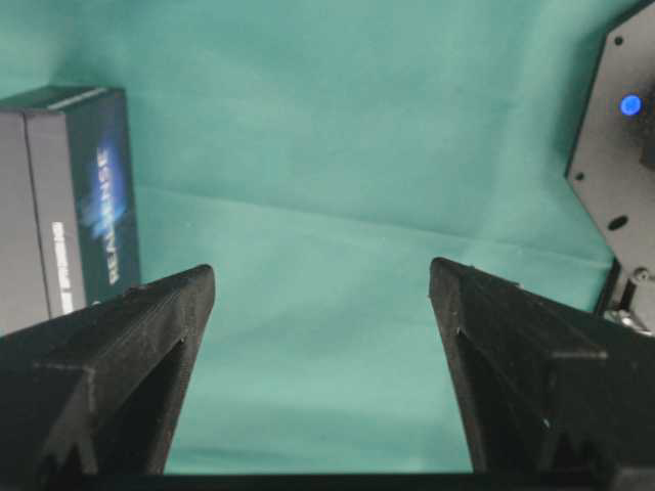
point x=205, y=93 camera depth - 42 cm.
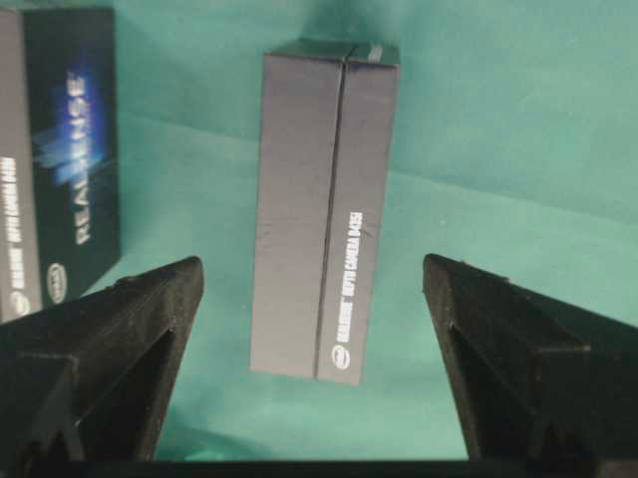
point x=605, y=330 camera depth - 10 cm.
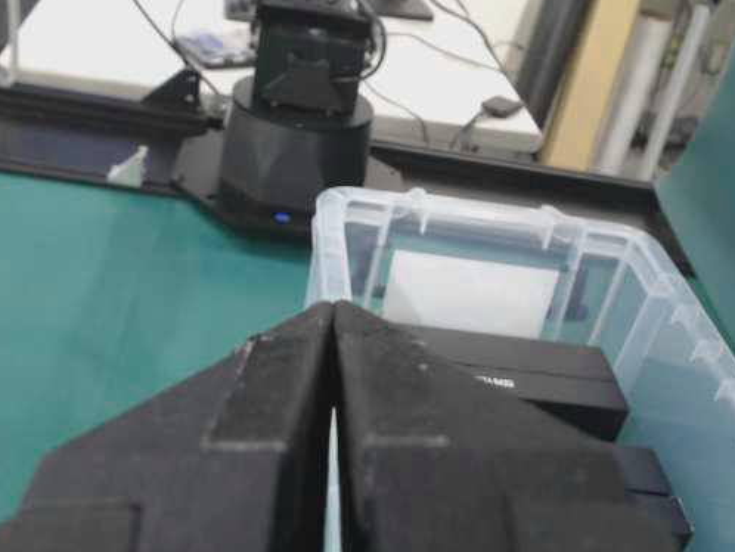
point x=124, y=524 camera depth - 8 cm.
